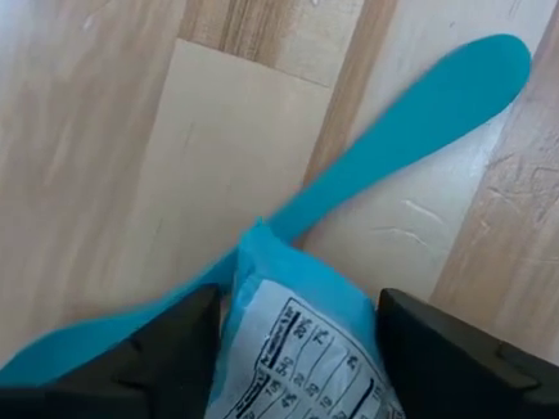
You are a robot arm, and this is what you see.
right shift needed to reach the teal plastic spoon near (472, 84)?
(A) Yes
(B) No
(A)

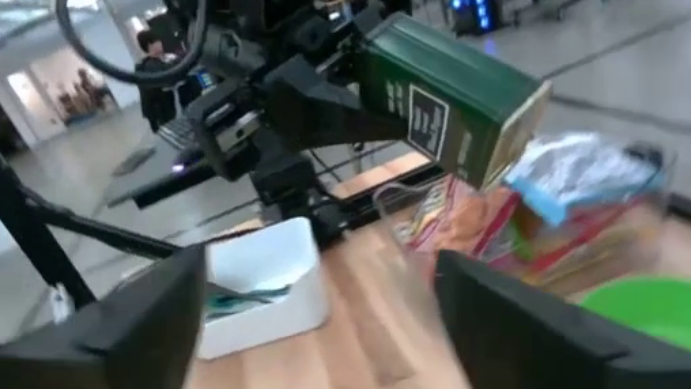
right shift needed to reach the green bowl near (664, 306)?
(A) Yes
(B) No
(A)

